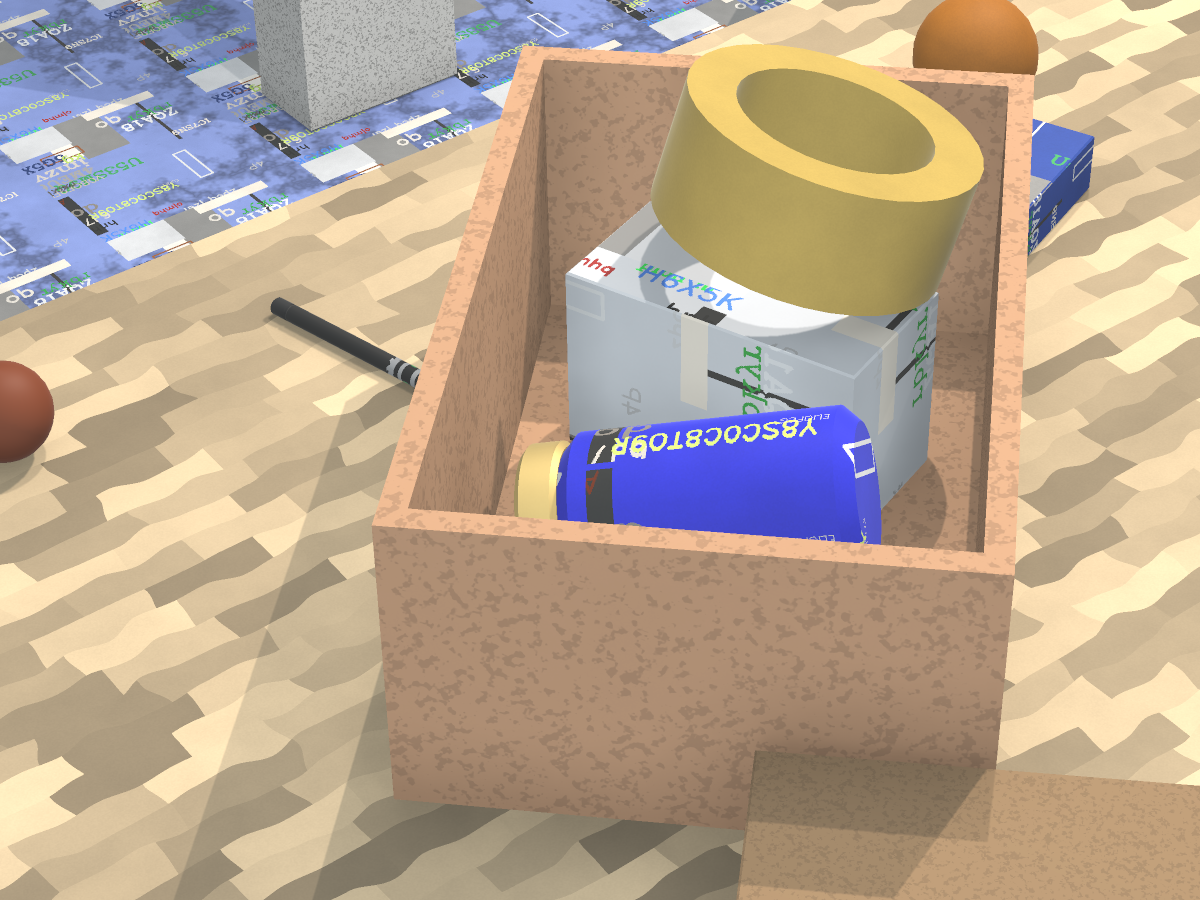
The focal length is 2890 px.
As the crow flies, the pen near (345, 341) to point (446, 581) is 28.2 cm.
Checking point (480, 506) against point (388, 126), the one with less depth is point (480, 506).
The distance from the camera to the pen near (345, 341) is 117.8 cm.
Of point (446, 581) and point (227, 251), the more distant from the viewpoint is point (227, 251).
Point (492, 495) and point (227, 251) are 22.4 cm apart.
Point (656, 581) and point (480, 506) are 16.6 cm apart.
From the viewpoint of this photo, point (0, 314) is 243.7 cm away.
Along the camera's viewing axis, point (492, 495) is 108.3 cm out.
